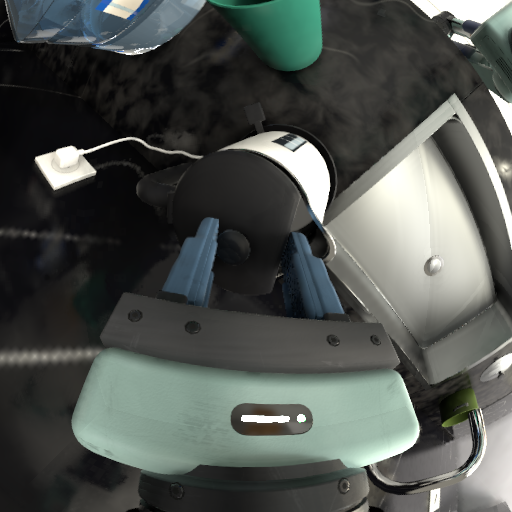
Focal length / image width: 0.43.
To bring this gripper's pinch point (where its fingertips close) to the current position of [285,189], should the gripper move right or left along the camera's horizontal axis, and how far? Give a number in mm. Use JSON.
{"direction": "right", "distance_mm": 21}

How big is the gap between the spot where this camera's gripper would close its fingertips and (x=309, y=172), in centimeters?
8.6

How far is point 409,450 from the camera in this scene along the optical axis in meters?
0.38

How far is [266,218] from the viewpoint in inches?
5.63

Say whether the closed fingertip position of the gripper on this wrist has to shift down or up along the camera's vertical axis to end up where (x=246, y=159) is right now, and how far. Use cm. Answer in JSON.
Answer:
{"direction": "up", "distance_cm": 5.2}

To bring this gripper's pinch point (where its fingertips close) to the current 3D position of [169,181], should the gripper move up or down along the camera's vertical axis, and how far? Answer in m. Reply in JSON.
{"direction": "up", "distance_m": 0.080}

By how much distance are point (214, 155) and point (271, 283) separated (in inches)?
4.08

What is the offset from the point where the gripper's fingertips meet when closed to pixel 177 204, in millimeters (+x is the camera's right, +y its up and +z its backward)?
(-61, 33, -16)

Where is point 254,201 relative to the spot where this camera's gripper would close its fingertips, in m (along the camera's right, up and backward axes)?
(0.002, 0.026, 0.013)

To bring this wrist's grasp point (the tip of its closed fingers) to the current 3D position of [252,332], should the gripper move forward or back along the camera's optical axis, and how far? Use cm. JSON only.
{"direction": "back", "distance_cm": 9.1}

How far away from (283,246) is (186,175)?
0.09 metres

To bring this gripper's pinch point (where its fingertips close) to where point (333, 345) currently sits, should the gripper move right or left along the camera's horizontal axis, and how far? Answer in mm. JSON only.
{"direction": "right", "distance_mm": 27}

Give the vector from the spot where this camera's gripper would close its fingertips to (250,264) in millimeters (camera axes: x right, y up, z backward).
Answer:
(-1, -16, -11)

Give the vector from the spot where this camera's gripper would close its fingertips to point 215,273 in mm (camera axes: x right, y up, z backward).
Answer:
(-31, -24, -31)

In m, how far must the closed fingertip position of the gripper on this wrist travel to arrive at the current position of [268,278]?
0.03

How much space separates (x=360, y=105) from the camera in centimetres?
25.6

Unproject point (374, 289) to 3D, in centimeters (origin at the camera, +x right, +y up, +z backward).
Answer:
(33.3, -9.4, -55.9)

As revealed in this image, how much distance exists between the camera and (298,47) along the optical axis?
17.2cm

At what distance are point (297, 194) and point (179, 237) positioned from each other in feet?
0.36

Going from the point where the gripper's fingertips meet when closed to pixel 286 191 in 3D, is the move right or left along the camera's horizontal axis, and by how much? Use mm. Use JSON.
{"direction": "right", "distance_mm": 22}
